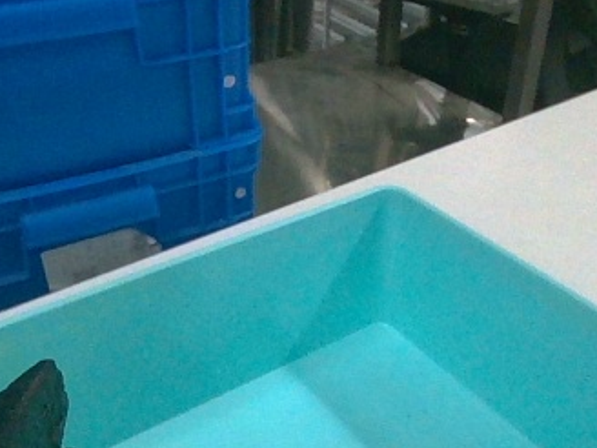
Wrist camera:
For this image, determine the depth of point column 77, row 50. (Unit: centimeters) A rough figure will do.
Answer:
53
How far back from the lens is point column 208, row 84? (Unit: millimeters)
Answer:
595
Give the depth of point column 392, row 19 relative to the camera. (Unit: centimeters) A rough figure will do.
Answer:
156
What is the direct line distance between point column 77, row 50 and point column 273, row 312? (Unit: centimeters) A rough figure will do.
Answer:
25
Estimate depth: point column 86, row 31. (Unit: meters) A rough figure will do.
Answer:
0.51
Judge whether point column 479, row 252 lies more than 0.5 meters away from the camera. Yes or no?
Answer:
No.
